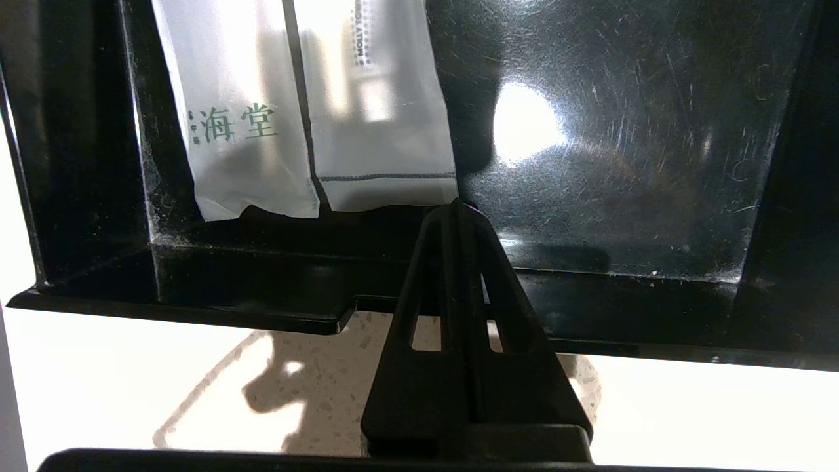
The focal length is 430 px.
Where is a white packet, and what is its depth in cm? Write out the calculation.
Pixel: (377, 105)
Endpoints: (309, 109), (441, 93)
Apparent size = sqrt((441 - 309)^2 + (109 - 93)^2) = 133 px
Real size ≈ 4.1 cm
Depth = focal length * real size / apparent size = 430 * 4.1 / 133 = 13.3 cm
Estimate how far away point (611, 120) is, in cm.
13.7
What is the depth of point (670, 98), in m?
0.133
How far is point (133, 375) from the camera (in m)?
0.176
